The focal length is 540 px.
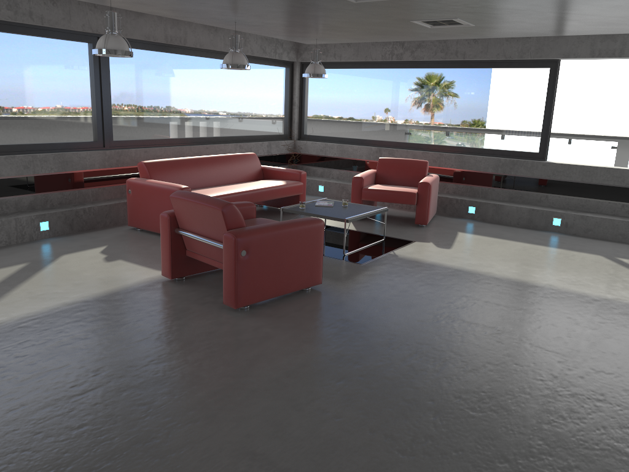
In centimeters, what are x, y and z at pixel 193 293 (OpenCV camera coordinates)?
(-108, 51, 487)

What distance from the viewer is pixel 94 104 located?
23.8 ft

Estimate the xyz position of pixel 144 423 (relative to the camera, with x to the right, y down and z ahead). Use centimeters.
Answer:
(-91, 100, 290)

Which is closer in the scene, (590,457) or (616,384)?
(590,457)

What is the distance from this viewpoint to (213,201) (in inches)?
177

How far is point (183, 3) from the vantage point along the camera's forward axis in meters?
5.61

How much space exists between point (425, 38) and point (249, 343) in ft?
18.2

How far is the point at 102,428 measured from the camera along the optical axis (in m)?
2.85

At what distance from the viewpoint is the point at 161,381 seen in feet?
11.0

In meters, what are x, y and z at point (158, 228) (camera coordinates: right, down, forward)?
(-1.94, -0.09, 6.78)

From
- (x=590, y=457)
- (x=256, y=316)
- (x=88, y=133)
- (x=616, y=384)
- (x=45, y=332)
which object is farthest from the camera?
(x=88, y=133)

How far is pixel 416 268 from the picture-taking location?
5904 millimetres

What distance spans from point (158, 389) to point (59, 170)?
4.62 meters

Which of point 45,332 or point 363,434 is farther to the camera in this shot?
point 45,332

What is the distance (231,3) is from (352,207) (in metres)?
2.79

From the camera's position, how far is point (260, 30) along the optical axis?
750 centimetres

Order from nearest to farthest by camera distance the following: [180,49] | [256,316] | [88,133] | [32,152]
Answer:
1. [256,316]
2. [32,152]
3. [88,133]
4. [180,49]

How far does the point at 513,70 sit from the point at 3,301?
7.57 meters

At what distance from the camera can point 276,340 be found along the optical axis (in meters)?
3.97

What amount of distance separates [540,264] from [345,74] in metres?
5.51

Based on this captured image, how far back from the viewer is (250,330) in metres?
4.13

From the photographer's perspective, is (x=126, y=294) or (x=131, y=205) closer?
(x=126, y=294)

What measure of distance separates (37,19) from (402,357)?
18.7ft
